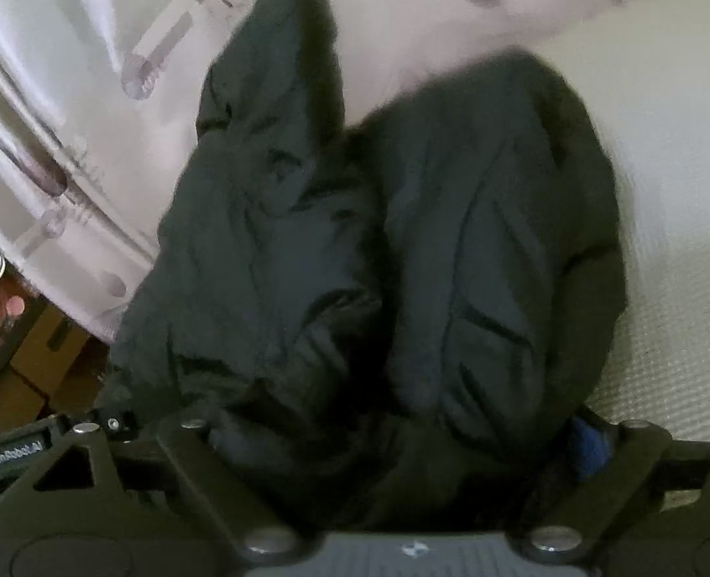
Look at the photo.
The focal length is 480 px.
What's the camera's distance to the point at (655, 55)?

roughly 283 mm

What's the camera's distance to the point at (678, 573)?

roughly 43 mm

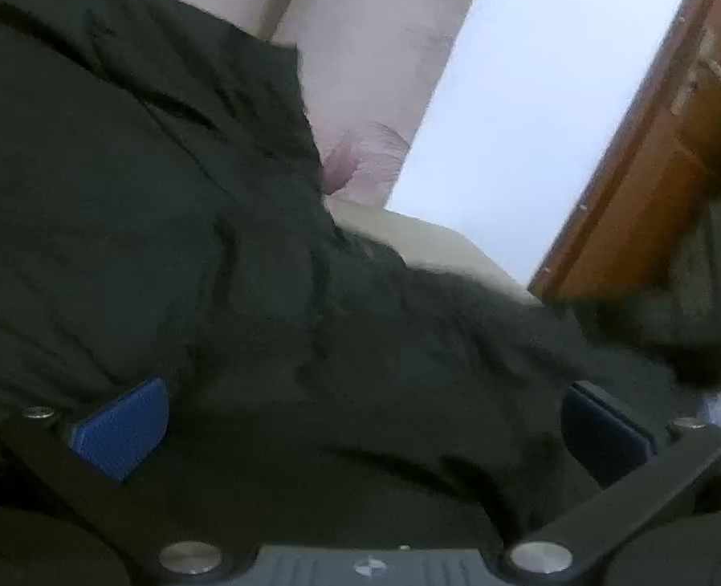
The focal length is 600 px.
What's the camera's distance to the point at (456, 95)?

roughly 751 mm

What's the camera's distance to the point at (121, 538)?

roughly 66 mm

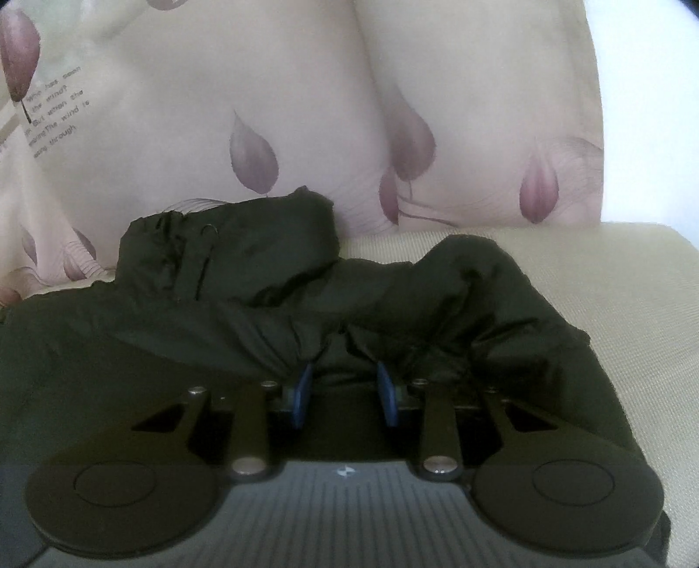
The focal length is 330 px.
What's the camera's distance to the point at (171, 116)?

roughly 271 mm

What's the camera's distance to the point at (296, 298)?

roughly 218 mm

